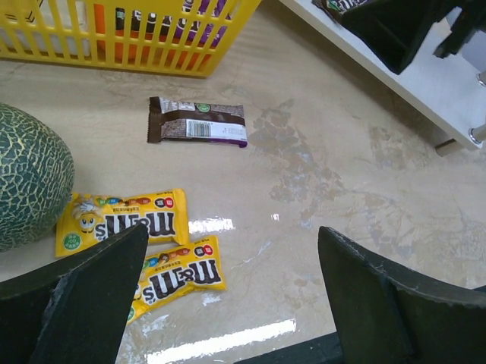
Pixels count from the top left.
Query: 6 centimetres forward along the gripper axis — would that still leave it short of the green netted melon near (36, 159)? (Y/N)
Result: Y
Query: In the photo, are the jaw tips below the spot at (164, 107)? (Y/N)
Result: Y
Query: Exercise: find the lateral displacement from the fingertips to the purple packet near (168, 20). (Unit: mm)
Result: Left 73 millimetres
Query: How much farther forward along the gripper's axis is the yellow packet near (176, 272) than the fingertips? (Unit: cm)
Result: Approximately 5.2 centimetres
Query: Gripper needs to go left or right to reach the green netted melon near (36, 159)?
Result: Left
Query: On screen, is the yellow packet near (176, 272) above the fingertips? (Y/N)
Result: N
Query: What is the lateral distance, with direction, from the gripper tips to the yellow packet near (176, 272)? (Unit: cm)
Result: Left 6.3 centimetres
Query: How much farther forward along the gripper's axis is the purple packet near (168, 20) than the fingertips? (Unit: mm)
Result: Approximately 250 millimetres
